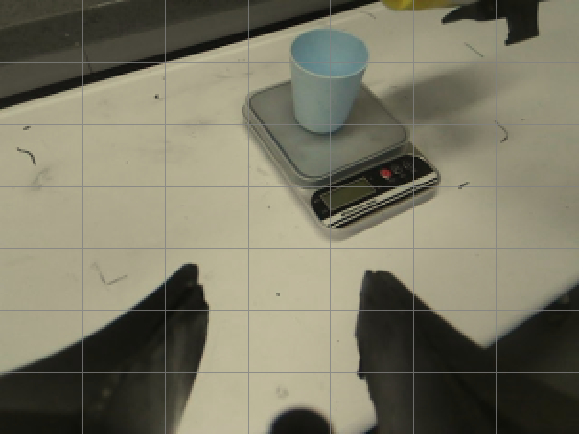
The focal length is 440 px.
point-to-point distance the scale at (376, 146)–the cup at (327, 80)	10.3 cm
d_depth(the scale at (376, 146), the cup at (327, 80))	6.9 cm
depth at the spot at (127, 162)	48.1 cm
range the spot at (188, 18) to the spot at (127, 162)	21.0 cm
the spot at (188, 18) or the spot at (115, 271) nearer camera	the spot at (115, 271)
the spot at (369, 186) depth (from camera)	44.8 cm
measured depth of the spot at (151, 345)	8.0 cm
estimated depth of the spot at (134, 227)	43.0 cm
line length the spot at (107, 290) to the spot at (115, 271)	1.9 cm
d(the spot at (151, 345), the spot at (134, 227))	37.2 cm
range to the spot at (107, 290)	39.0 cm
